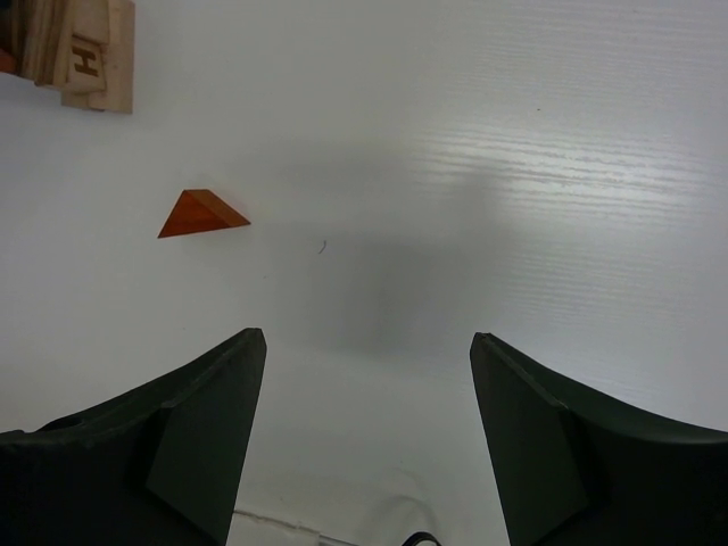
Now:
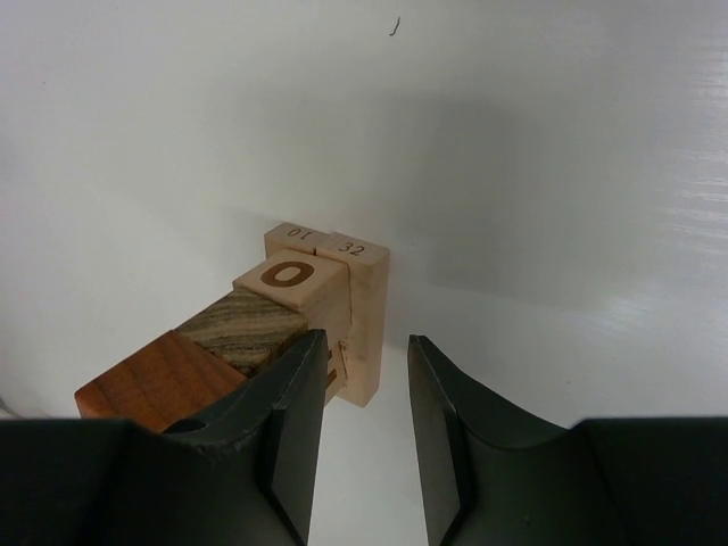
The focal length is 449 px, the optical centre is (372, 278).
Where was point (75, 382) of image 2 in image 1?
out of view
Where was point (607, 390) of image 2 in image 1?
[242, 57]
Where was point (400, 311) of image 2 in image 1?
[141, 43]
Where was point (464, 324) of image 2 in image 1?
[174, 40]
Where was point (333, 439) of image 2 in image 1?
[102, 180]
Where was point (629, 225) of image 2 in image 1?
out of view
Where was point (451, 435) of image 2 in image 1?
on the gripper
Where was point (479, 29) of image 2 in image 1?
out of view
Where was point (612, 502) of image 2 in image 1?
on the gripper
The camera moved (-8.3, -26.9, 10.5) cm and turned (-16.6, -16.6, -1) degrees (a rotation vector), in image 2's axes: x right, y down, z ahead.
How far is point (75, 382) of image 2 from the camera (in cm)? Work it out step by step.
In image 1: out of view, so can't triangulate
Depth ≈ 42.1 cm
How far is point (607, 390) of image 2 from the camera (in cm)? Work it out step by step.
In image 1: (242, 57)
Lens distortion: small
With the camera's turn undone = (242, 57) rotated by (16.6, 16.6, 1) degrees = (369, -124)
Parallax in y = -124 − 390 = -514 px
Pixels from centre = -124 − 278 = -402 px
Depth = (focal length × move down − pixels from centre × move ahead) ÷ parallax = (449 × (-26.9) − (-402) × 10.5) ÷ (-514) = (-12078.1 − (-4221)) ÷ (-514) = -7857.1 ÷ (-514) = 15.3 cm
